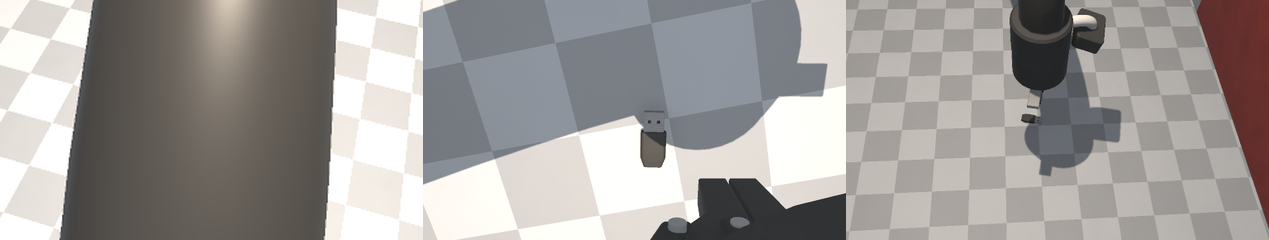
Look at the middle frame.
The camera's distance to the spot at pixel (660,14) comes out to 20.3 cm.
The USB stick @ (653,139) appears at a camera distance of 21.3 cm.
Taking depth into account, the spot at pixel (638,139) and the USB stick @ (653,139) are 1.2 cm apart.
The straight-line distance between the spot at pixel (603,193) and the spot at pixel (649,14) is 11.3 cm.
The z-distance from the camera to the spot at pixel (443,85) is 21.9 cm.
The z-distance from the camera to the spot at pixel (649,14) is 20.3 cm.
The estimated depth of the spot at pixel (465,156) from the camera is 22.9 cm.
